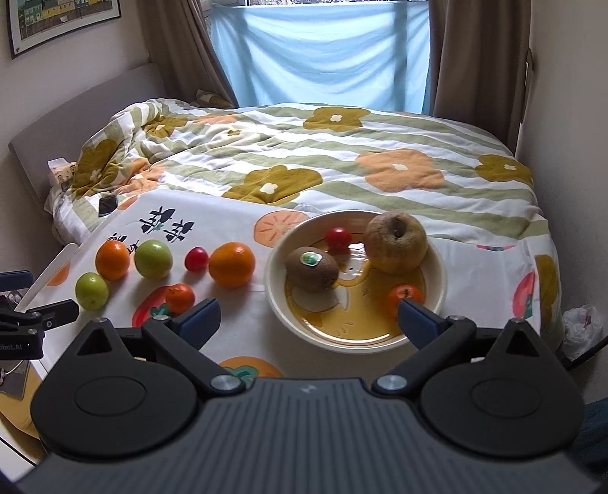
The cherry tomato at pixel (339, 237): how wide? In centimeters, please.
about 3.3 cm

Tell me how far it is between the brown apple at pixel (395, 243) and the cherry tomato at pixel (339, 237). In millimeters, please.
about 82 mm

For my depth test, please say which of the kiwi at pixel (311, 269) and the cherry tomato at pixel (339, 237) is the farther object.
the cherry tomato

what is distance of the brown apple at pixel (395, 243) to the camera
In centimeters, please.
about 28.6 cm

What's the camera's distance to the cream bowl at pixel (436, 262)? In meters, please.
about 0.297 m

